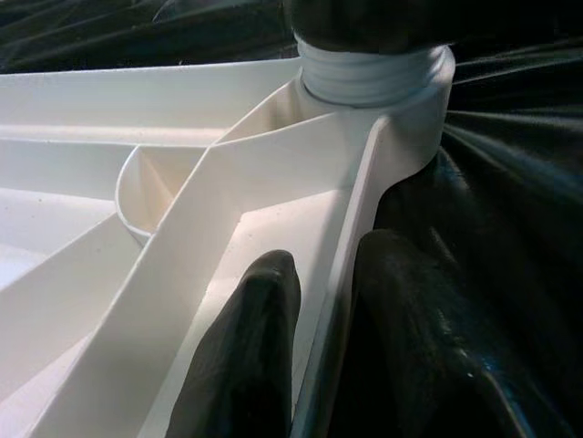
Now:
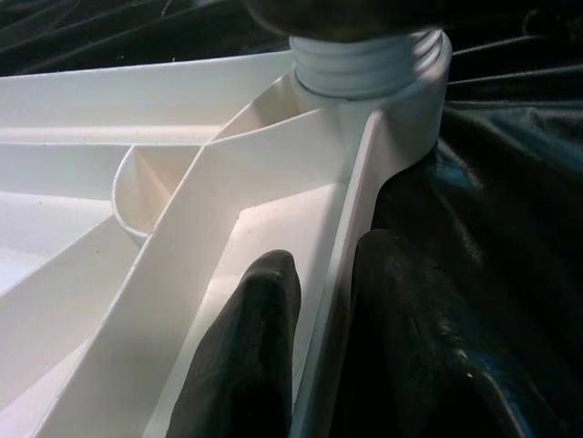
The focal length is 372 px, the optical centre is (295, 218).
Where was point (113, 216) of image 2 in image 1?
[116, 215]
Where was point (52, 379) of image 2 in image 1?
[49, 375]
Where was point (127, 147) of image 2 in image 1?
[132, 147]
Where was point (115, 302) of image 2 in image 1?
[117, 298]
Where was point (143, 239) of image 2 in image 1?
[146, 238]
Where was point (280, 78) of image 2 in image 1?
[286, 84]
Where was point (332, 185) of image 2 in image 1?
[334, 191]
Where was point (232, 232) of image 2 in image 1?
[234, 234]
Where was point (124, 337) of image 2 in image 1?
[125, 333]
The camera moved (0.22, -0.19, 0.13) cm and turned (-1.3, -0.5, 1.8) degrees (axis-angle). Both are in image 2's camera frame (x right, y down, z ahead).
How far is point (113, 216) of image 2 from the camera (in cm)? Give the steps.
In image 1: (116, 215)
Lens distortion: small
Corrected for the turn = (116, 215) rotated by (1.3, 0.5, -1.8) degrees = (120, 212)
Shift in x = 120 - 113 = 7 px, too small to triangulate
Depth by eye ≈ 14.1 cm
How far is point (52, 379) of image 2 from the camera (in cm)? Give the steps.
In image 1: (49, 375)
Lens distortion: small
Corrected for the turn = (49, 375) rotated by (1.3, 0.5, -1.8) degrees = (61, 372)
Shift in x = 61 - 52 = 9 px, too small to triangulate
Depth by eye ≈ 13.2 cm
